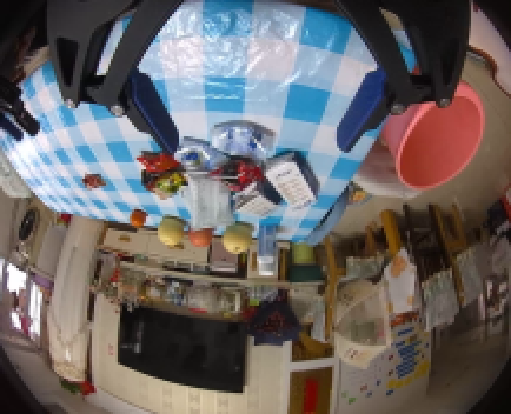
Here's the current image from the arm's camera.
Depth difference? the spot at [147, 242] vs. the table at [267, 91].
approx. 124.4 centimeters
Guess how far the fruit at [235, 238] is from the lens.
approx. 51.0 centimeters
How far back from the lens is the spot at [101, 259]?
approx. 150.8 centimeters
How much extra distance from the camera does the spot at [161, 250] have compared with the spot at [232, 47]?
approx. 127.4 centimeters
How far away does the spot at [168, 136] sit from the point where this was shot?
approx. 9.7 centimeters
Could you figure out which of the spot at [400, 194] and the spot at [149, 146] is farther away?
the spot at [400, 194]
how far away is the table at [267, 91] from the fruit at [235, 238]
approx. 37.6 centimeters
